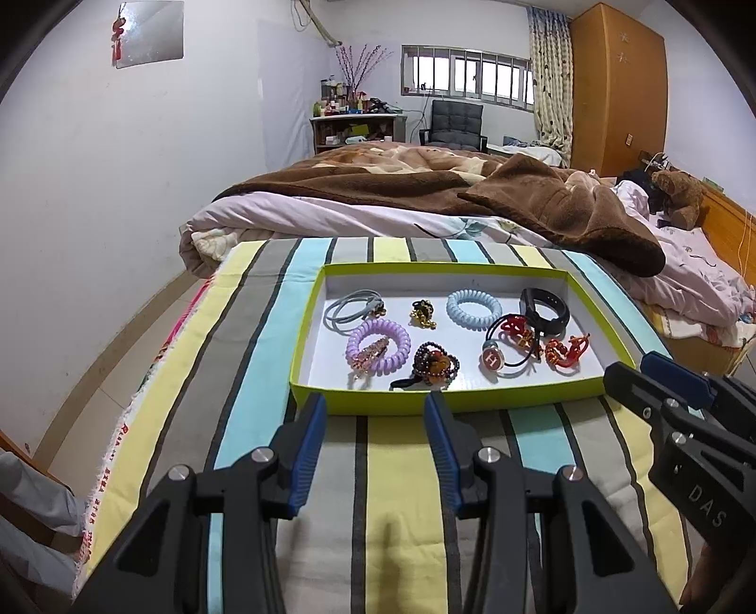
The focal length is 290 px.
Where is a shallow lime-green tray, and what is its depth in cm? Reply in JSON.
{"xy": [378, 404], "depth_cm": 18.1}
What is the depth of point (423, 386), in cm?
20.8
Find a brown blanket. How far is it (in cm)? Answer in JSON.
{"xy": [544, 199], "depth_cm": 57.0}
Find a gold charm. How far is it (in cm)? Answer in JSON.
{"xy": [422, 313], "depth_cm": 25.6}
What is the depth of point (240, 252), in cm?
37.4
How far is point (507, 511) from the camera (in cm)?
5.4
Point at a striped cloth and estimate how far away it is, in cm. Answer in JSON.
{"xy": [392, 473], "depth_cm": 16.3}
